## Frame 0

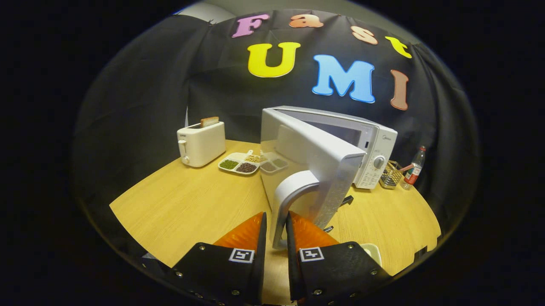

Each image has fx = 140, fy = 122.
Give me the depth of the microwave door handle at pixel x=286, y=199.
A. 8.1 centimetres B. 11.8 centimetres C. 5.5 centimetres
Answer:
B. 11.8 centimetres
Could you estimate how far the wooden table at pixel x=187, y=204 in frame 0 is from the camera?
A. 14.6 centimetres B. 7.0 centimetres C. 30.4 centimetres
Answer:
C. 30.4 centimetres
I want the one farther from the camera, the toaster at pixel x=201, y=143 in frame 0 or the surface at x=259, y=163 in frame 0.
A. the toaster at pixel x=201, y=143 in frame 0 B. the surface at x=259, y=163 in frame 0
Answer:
B. the surface at x=259, y=163 in frame 0
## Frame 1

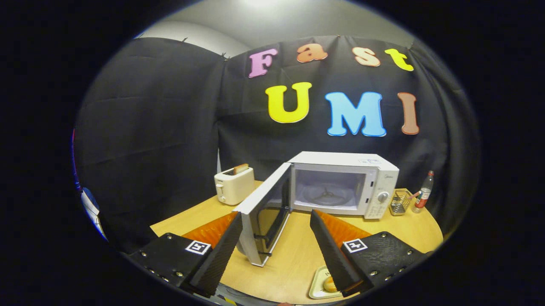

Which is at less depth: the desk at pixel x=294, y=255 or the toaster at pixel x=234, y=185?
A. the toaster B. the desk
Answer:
B. the desk
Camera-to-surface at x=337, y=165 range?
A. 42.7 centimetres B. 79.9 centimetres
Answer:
A. 42.7 centimetres
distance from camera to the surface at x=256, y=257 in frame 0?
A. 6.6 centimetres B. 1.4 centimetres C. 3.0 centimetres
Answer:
A. 6.6 centimetres
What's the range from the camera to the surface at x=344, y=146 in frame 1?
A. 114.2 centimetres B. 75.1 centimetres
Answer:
B. 75.1 centimetres
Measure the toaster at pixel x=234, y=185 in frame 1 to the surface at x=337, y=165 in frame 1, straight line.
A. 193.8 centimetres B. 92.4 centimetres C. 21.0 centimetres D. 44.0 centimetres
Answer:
D. 44.0 centimetres
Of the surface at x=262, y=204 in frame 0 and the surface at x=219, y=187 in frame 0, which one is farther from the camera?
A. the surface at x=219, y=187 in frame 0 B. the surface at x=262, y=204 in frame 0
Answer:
A. the surface at x=219, y=187 in frame 0
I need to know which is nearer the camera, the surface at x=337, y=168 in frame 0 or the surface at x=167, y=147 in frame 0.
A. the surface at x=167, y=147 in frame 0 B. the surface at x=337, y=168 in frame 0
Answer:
B. the surface at x=337, y=168 in frame 0
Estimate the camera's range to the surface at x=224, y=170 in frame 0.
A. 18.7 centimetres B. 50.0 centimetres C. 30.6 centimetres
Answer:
B. 50.0 centimetres
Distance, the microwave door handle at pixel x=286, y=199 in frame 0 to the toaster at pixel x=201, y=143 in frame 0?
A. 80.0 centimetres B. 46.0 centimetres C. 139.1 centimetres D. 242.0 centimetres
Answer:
B. 46.0 centimetres
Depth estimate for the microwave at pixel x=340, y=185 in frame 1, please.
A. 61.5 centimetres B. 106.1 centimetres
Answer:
A. 61.5 centimetres
